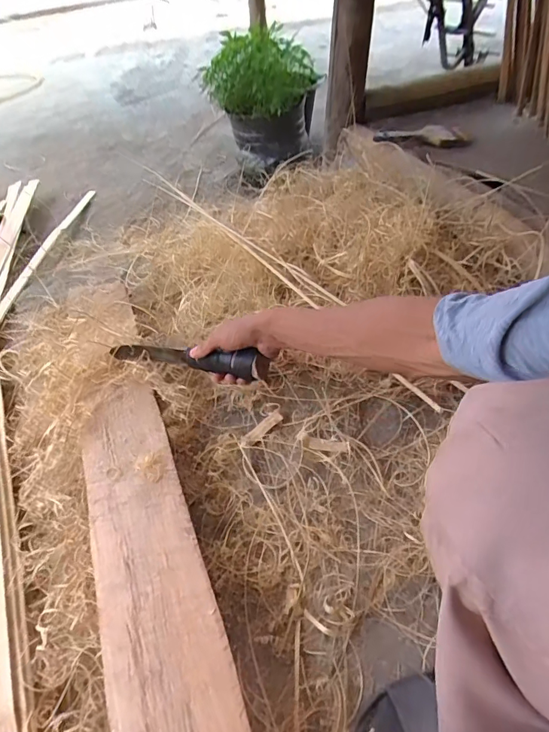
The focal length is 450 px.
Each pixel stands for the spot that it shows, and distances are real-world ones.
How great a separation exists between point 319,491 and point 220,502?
0.490ft

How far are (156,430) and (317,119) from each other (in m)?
1.61

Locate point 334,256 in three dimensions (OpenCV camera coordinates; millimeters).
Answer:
(106, -194, 789)

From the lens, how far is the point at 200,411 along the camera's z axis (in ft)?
2.52

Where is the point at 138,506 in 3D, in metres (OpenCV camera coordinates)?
(-0.180, 0.185, 0.589)

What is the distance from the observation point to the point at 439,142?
3.387 ft

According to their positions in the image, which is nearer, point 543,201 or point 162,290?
point 543,201

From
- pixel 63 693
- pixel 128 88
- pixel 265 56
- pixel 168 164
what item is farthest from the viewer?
pixel 128 88

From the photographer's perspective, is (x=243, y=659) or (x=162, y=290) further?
(x=162, y=290)

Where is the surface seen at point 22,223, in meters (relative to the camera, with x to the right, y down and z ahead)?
(-0.708, -0.400, 1.251)

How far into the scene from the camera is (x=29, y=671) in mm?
492

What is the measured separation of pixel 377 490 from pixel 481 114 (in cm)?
98.9

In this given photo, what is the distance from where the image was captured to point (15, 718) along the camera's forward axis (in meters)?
0.47

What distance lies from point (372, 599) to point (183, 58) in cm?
260.0

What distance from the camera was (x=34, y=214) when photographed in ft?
4.37

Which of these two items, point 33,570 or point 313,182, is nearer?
point 33,570

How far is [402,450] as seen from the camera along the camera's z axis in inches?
27.57

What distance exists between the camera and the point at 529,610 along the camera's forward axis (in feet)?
0.56

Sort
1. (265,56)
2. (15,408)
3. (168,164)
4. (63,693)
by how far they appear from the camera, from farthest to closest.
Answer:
(168,164) > (265,56) > (15,408) > (63,693)

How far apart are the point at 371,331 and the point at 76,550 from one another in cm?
47.6

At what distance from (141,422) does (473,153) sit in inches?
37.35

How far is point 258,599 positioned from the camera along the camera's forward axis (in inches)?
22.77

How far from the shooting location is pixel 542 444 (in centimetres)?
17.6
